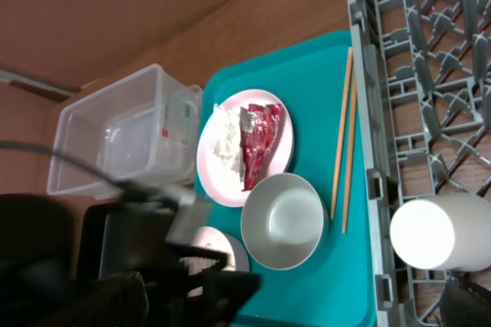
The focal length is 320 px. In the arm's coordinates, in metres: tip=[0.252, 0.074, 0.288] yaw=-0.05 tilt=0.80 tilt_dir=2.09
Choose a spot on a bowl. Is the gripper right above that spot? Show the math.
Bowl: pixel (285, 214)
Spot straight below the gripper: (406, 263)
Error right in the picture: about -0.174 m
Error up in the picture: about 0.056 m
Picture right, in the arm's axes = (cos(yaw), sin(yaw)) = (cos(-0.05), sin(-0.05)) = (0.999, -0.050)
Picture up, in the arm's axes = (-sin(yaw), cos(yaw)) = (0.050, 0.999)
Move = error right * picture right + error up * picture up = -0.174 * (0.999, -0.050) + 0.056 * (0.050, 0.999) = (-0.171, 0.065) m
Goal = tip + move = (0.252, 0.074) + (-0.171, 0.065) = (0.081, 0.139) m
Distance to move = sqrt((-0.171)^2 + 0.065^2) = 0.183 m
Lined up (within 0.02 m)? 0.183 >= 0.02, so no
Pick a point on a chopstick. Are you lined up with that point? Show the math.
Chopstick: pixel (344, 121)
Spot straight below the gripper: (406, 263)
Error right in the picture: about -0.086 m
Error up in the picture: about 0.176 m
Picture right, in the arm's axes = (cos(yaw), sin(yaw)) = (cos(-0.05), sin(-0.05)) = (0.999, -0.050)
Picture up, in the arm's axes = (-sin(yaw), cos(yaw)) = (0.050, 0.999)
Move = error right * picture right + error up * picture up = -0.086 * (0.999, -0.050) + 0.176 * (0.050, 0.999) = (-0.077, 0.180) m
Goal = tip + move = (0.252, 0.074) + (-0.077, 0.180) = (0.175, 0.254) m
Distance to move = sqrt((-0.077)^2 + 0.180^2) = 0.196 m
Lined up (within 0.02 m)? 0.196 >= 0.02, so no
